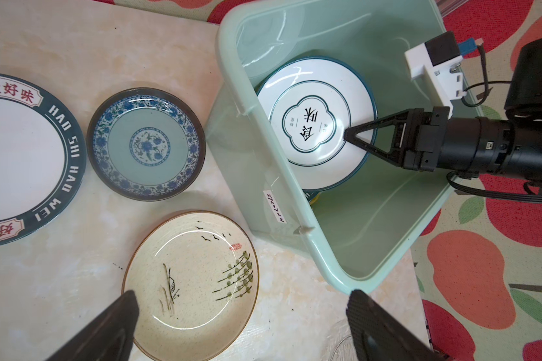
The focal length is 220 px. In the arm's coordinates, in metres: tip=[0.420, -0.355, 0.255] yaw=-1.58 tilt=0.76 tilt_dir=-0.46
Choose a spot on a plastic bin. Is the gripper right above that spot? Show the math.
Plastic bin: at (368, 218)
Where the gripper would land: (178, 247)
Offset right in the picture ≈ 0.212 m
Offset up in the picture ≈ 0.037 m
Picture right, in the arm's axes = (cos(yaw), sin(yaw)) = (cos(-1.58), sin(-1.58)) = (-0.009, -1.000)
Picture up, in the arm's axes = (-sin(yaw), cos(yaw)) = (1.000, -0.009)
Move = offset right * picture right + offset up * picture up = 0.212 * (-0.009, -1.000) + 0.037 * (1.000, -0.009) = (0.035, -0.212) m
New position = tip + move = (0.420, -0.355) + (0.035, -0.212) = (0.455, -0.567) m
Length of the move = sqrt(0.035^2 + (-0.212)^2) = 0.215 m
Lined up (within 0.02 m)? 0.215 >= 0.02, so no
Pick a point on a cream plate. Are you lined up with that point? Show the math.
Cream plate: at (191, 276)
Where the gripper would land: (178, 247)
Offset right in the picture ≈ 0.020 m
Offset up in the picture ≈ -0.037 m
Picture right, in the arm's axes = (cos(yaw), sin(yaw)) = (cos(-1.58), sin(-1.58)) = (-0.009, -1.000)
Picture up, in the arm's axes = (-sin(yaw), cos(yaw)) = (1.000, -0.009)
Move = offset right * picture right + offset up * picture up = 0.020 * (-0.009, -1.000) + (-0.037) * (1.000, -0.009) = (-0.037, -0.020) m
New position = tip + move = (0.420, -0.355) + (-0.037, -0.020) = (0.383, -0.375) m
Length of the move = sqrt((-0.037)^2 + (-0.020)^2) = 0.042 m
Lined up (within 0.02 m)? 0.042 >= 0.02, so no
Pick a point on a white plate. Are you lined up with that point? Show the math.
White plate: at (316, 98)
Where the gripper would land: (178, 247)
Offset right in the picture ≈ 0.163 m
Offset up in the picture ≈ 0.192 m
Picture right, in the arm's axes = (cos(yaw), sin(yaw)) = (cos(-1.58), sin(-1.58)) = (-0.009, -1.000)
Picture up, in the arm's axes = (-sin(yaw), cos(yaw)) = (1.000, -0.009)
Move = offset right * picture right + offset up * picture up = 0.163 * (-0.009, -1.000) + 0.192 * (1.000, -0.009) = (0.191, -0.165) m
New position = tip + move = (0.420, -0.355) + (0.191, -0.165) = (0.611, -0.520) m
Length of the move = sqrt(0.191^2 + (-0.165)^2) = 0.252 m
Lined up (within 0.02 m)? 0.252 >= 0.02, so no
